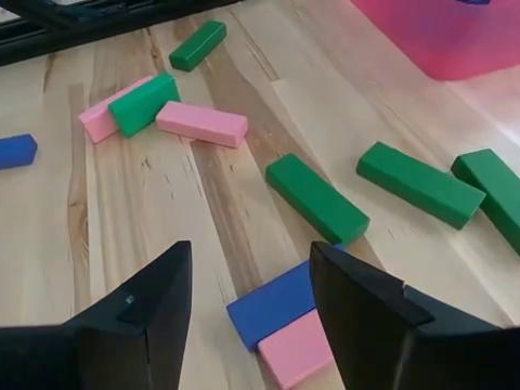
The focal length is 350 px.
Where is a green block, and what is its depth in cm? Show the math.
Position in the image: (336, 218)
Opposite edges: (272, 163), (357, 237)
Span in pixels = sqrt((357 - 272)^2 + (237 - 163)^2) = 113 px
True span ≈ 7.6 cm
Distance = focal length * true span / span in pixels = 350 * 7.6 / 113 = 23.5 cm
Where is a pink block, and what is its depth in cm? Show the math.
Position in the image: (204, 124)
Opposite edges: (198, 138), (205, 108)
Span in pixels = sqrt((205 - 198)^2 + (138 - 108)^2) = 31 px
True span ≈ 2.7 cm
Distance = focal length * true span / span in pixels = 350 * 2.7 / 31 = 30.5 cm
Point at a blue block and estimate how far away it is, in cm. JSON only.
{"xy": [4, 153], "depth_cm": 29.4}
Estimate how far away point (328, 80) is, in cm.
32.0
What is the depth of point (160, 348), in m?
0.07
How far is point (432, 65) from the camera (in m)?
0.30
